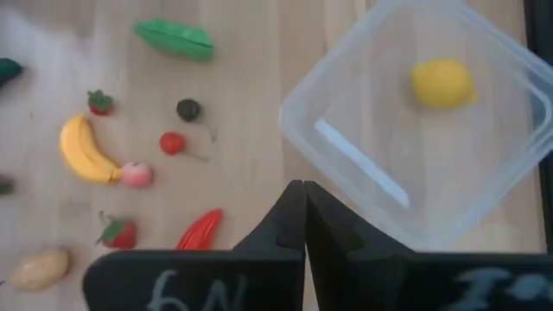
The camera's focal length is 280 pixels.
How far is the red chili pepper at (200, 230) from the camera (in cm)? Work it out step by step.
True size: about 2.5 cm
Edges: (193, 225), (212, 239)
Size in pixels = sqrt((212 - 193)^2 + (239 - 225)^2) = 24 px
Distance from the camera = focal length * true size / size in pixels = 280 * 2.5 / 24 = 29.2 cm
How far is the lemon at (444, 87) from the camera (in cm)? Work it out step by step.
True size: about 4.5 cm
Edges: (437, 58), (449, 107)
Size in pixels = sqrt((449 - 437)^2 + (107 - 58)^2) = 50 px
Distance from the camera = focal length * true size / size in pixels = 280 * 4.5 / 50 = 25.2 cm
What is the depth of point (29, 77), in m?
0.36
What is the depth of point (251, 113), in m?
0.31
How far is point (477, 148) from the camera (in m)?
0.27
